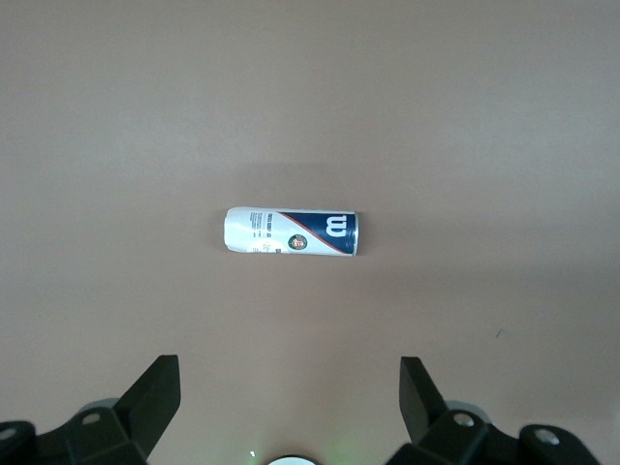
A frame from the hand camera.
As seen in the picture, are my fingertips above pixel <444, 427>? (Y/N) Y.
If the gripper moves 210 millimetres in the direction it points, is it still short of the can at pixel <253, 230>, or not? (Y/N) Y
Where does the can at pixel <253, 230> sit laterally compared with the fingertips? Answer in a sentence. The left/right displacement of the can at pixel <253, 230> relative to the tool tip is 84 millimetres to the left.
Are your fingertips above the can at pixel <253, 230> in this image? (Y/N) N.
